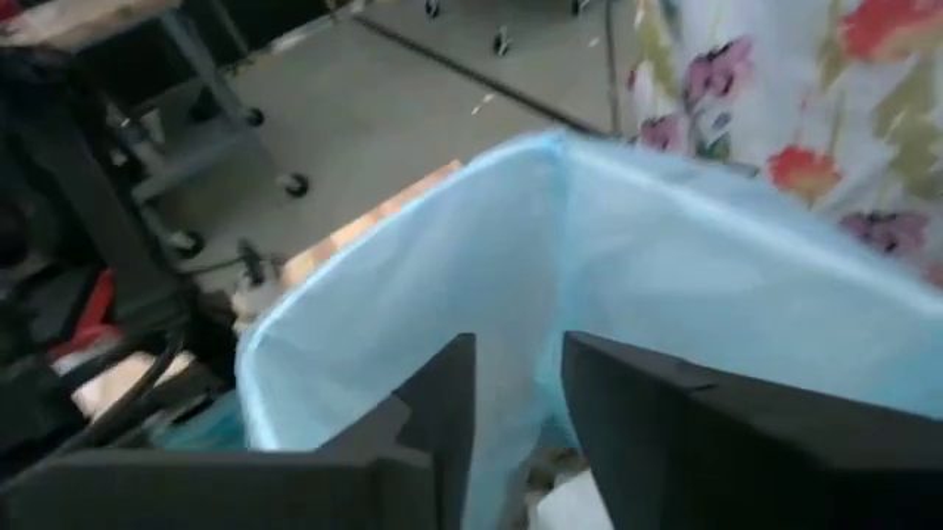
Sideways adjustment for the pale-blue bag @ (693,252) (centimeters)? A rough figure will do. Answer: 8cm to the right
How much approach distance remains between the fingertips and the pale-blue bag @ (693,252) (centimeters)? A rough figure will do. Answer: approximately 8cm
